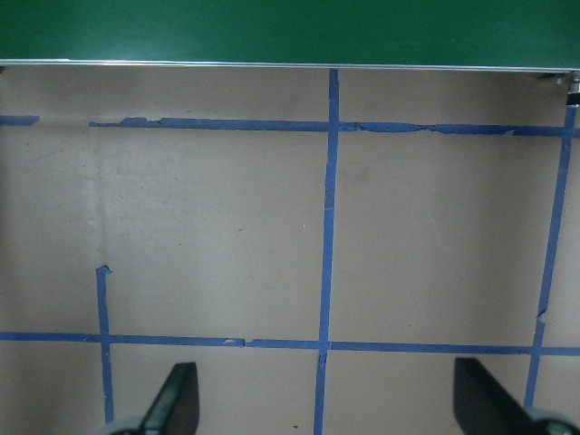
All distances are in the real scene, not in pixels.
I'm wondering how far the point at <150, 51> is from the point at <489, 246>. Around 387 mm
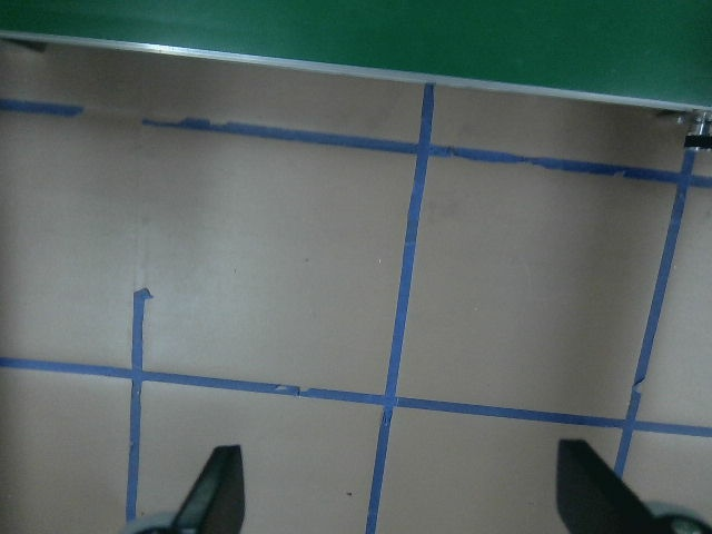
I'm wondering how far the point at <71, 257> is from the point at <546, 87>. Around 440 mm
